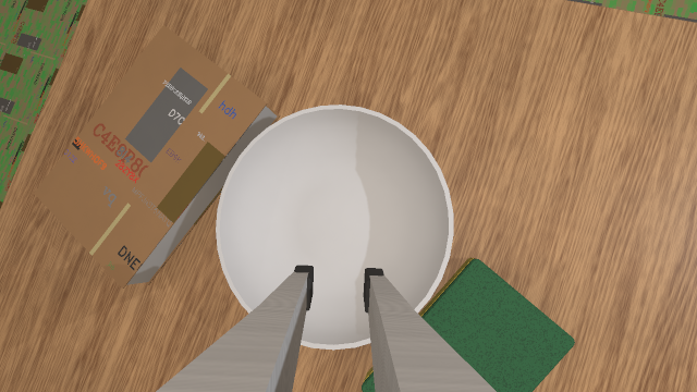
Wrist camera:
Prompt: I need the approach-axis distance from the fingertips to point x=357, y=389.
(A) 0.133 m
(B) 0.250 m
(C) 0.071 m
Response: C

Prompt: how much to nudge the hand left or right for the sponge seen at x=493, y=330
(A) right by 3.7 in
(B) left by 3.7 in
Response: A

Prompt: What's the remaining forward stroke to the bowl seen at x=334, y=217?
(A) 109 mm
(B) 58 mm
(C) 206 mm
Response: A

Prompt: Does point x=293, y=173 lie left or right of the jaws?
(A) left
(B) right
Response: A

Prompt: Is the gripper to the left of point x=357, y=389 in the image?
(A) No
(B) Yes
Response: B

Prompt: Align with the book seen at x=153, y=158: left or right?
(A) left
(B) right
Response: A

